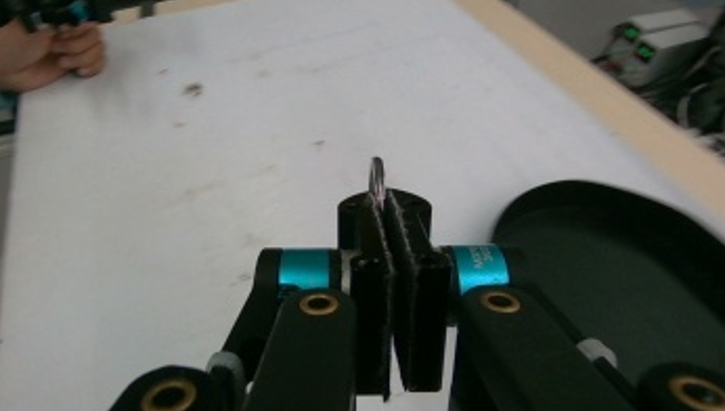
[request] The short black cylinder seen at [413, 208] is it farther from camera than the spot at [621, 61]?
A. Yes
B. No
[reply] B. No
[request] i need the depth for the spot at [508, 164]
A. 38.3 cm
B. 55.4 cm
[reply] A. 38.3 cm
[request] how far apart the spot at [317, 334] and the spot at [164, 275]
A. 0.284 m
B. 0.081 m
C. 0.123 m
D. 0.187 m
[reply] A. 0.284 m
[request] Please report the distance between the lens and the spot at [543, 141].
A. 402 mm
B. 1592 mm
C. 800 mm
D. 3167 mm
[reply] A. 402 mm
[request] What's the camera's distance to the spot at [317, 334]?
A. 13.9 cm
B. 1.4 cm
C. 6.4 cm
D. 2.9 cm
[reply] C. 6.4 cm
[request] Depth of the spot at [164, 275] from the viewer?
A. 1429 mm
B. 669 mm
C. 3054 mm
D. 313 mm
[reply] D. 313 mm
